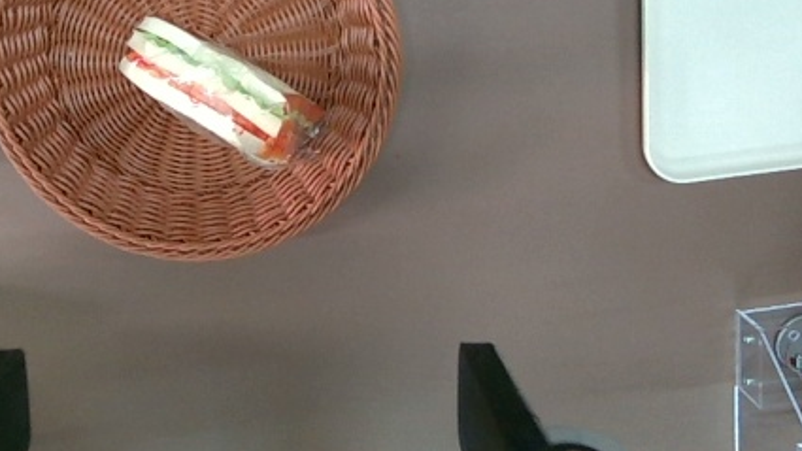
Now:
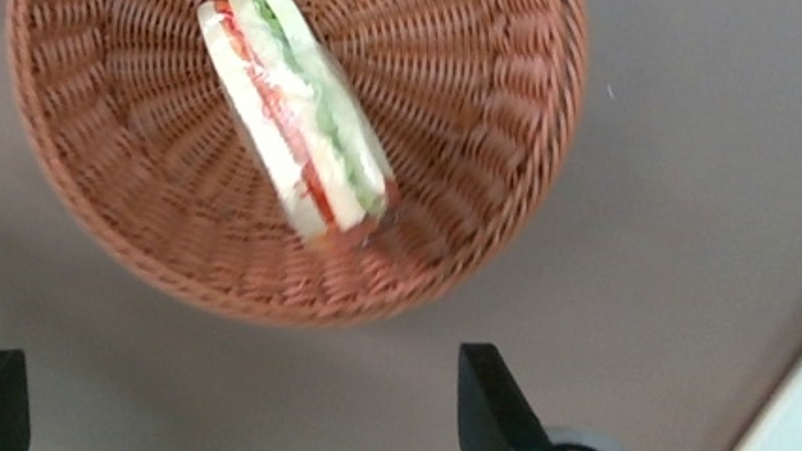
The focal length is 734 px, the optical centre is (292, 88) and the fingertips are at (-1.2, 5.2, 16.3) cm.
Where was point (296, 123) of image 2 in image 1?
[214, 94]
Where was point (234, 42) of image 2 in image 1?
[152, 72]
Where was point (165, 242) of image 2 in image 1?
[190, 229]
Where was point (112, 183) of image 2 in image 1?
[134, 214]
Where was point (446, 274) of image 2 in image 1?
[374, 135]
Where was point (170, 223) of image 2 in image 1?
[188, 216]
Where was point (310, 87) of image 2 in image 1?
[211, 69]
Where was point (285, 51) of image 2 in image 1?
[185, 57]
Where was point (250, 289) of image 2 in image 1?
[262, 225]
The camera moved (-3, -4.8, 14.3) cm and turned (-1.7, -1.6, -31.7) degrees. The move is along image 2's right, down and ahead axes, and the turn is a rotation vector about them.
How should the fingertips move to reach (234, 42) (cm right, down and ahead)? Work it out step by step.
Match in image 1: (152, 72)
Lens distortion: small
Without the rotation = (152, 72) rotated by (1.7, 1.6, 31.7) degrees = (207, -14)
Parallax in y = -14 - 42 = -56 px
Pixels from centre = -14 - 88 = -102 px
Depth = (focal length * move down - pixels from centre * move ahead) / parallax = (734 * (-4.8) - (-102) * 14.3) / (-56) = (-3523.2 - (-1458.6)) / (-56) = -2064.6 / (-56) = 36.9 cm
Right of the camera = (x - centre x) * depth / focal length = (234 - 292) * 36.9 / 734 = -2.9 cm
Down from the camera = (y - centre y) * depth / focal length = (42 - 88) * 36.9 / 734 = -2.3 cm
From the fingertips = (right, down, depth) - fingertips = (-2.9, -2.3, 36.9) - (-1.2, 5.2, 16.3) = (-1.7, -7.5, 20.6) cm
Would the fingertips close on that exact spot? no
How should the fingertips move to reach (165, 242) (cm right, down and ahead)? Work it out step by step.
Match in image 1: (190, 229)
Lens distortion: small
Without the rotation = (190, 229) rotated by (1.7, 1.6, 31.7) degrees = (158, 139)
Parallax in y = 139 - 242 = -103 px
Pixels from centre = 139 - 88 = 51 px
Depth = (focal length * move down - pixels from centre * move ahead) / parallax = (734 * (-4.8) - 51 * 14.3) / (-103) = (-3523.2 - 729.3) / (-103) = -4252.5 / (-103) = 41.3 cm
Right of the camera = (x - centre x) * depth / focal length = (165 - 292) * 41.3 / 734 = -7.1 cm
Down from the camera = (y - centre y) * depth / focal length = (242 - 88) * 41.3 / 734 = 8.7 cm
From the fingertips = (right, down, depth) - fingertips = (-7.1, 8.7, 41.3) - (-1.2, 5.2, 16.3) = (-5.9, 3.5, 25.0) cm
Would the fingertips close on that exact spot? no
